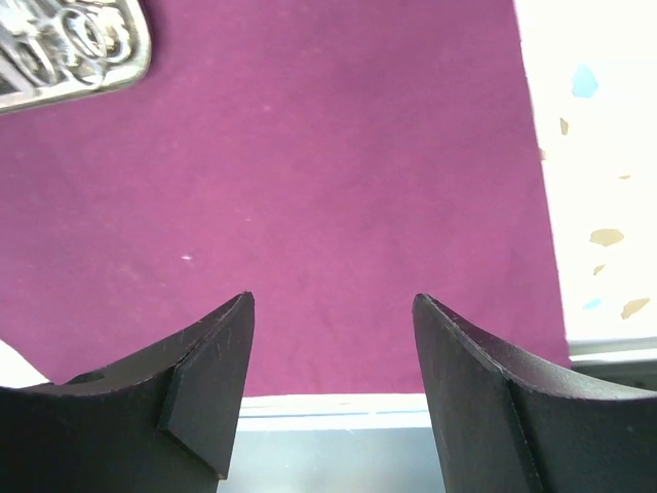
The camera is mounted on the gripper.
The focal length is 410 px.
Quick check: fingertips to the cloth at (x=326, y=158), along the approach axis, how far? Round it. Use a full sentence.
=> Ignoring sideways offset, the cloth at (x=326, y=158) is ahead of the fingertips along the tool axis by 0.12m.
